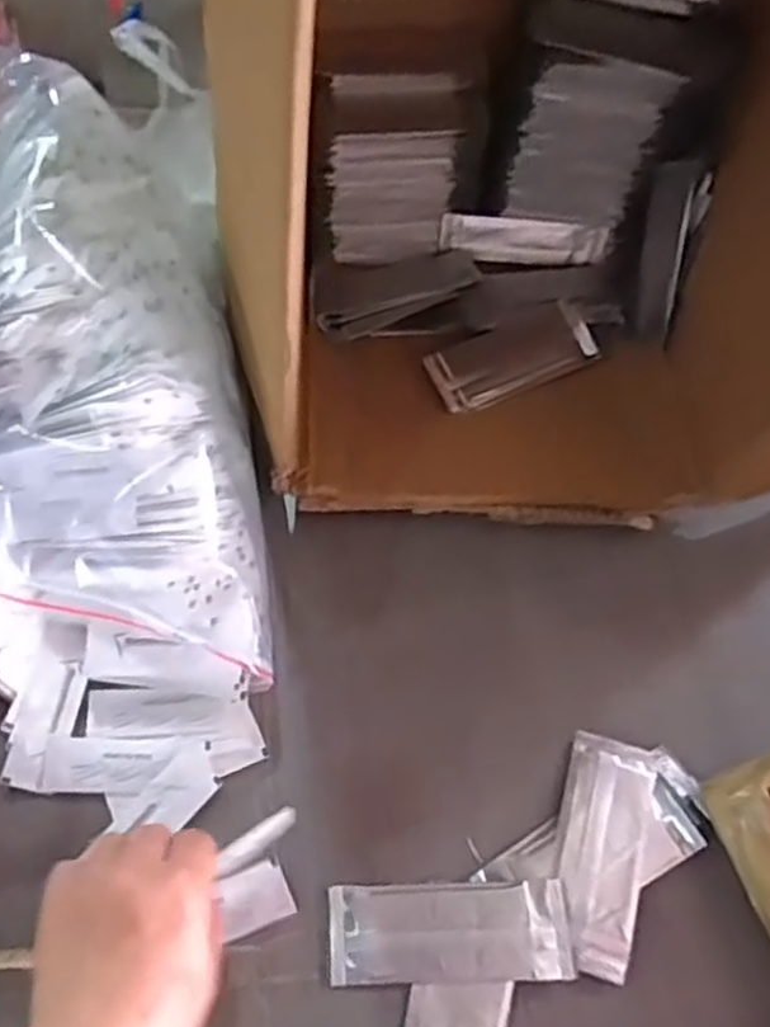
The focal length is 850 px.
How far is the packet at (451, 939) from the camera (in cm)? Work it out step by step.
Edges: (328, 938), (567, 930)
Physical span ≈ 12.4 cm
Span in the image = √((567 - 328)² + (938 - 930)²) = 239 px
Depth = focal length · physical span / span in the image = 850 · 12.4 / 239 = 44.1 cm
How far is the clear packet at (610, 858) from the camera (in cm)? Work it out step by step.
Edges: (609, 739), (597, 979)
Physical span ≈ 13.1 cm
Span in the image = √((609 - 597)² + (979 - 739)²) = 240 px
Depth = focal length · physical span / span in the image = 850 · 13.1 / 240 = 46.4 cm
